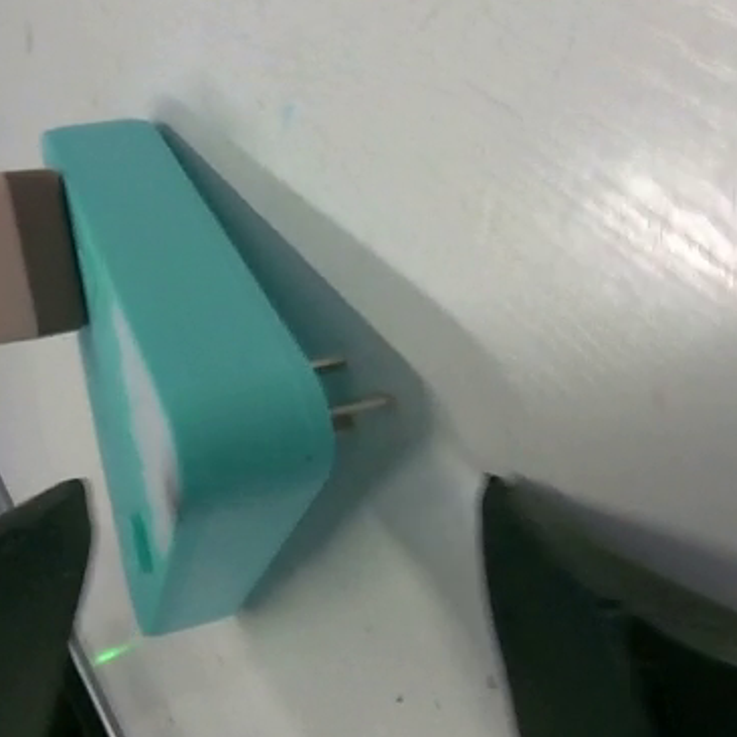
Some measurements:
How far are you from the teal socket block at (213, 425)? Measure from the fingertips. 0.021 m.
